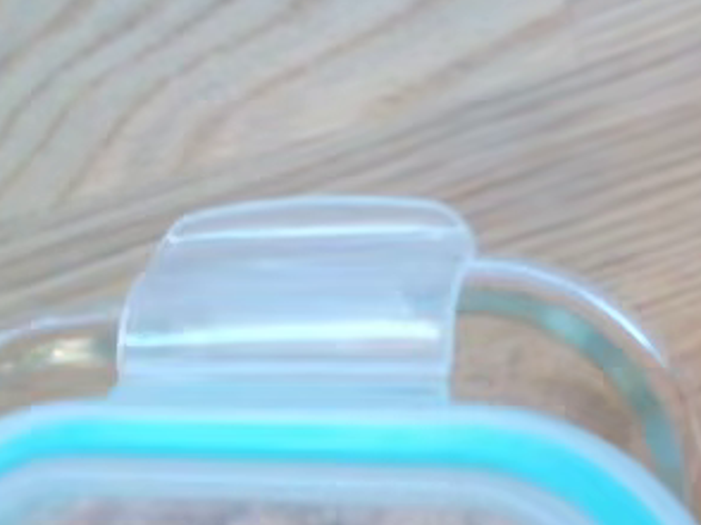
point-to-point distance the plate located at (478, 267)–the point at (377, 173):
no plate visible
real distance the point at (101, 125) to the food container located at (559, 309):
95 mm
